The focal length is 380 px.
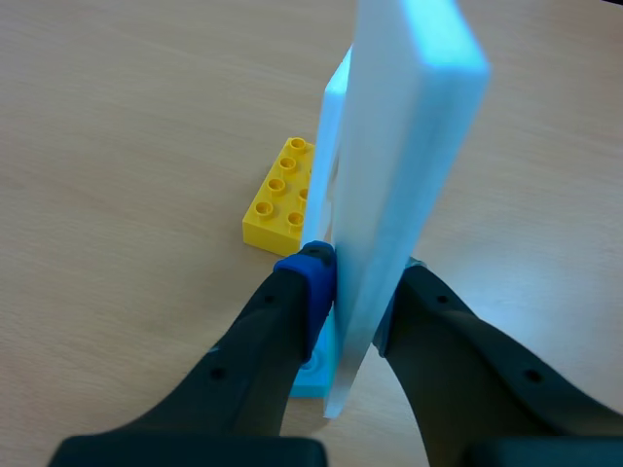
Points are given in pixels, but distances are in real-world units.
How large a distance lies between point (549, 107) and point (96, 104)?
12.36 inches

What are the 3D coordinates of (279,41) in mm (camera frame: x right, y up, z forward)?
(-26, 151, 288)

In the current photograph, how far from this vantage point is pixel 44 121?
8.60 inches

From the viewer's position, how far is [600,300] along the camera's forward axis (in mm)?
198

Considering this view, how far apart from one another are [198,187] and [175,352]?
0.089 meters

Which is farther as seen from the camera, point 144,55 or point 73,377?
point 144,55

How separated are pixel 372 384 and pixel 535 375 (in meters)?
0.090

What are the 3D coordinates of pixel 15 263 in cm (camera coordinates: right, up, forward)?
(-13.5, -1.0, 17.1)

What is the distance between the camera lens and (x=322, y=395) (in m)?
0.156

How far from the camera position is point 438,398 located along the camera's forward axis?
4.07 inches

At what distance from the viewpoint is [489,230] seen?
0.214m

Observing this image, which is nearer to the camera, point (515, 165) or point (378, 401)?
point (378, 401)

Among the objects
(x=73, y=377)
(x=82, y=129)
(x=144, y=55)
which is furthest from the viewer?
(x=144, y=55)

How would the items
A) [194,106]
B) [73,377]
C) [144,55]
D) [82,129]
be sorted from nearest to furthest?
[73,377], [82,129], [194,106], [144,55]

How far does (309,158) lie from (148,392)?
0.438 ft

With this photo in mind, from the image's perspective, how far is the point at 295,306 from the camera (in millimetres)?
113

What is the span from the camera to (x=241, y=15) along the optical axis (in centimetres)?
30.2

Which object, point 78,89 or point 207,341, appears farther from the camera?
point 78,89

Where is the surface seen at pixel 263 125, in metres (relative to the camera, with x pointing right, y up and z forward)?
(-0.032, 0.072, 0.237)

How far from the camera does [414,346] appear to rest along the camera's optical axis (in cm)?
11.6

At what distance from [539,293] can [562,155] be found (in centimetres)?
11.7

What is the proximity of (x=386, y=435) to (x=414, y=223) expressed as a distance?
0.362 ft

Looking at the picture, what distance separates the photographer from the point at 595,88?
0.307m
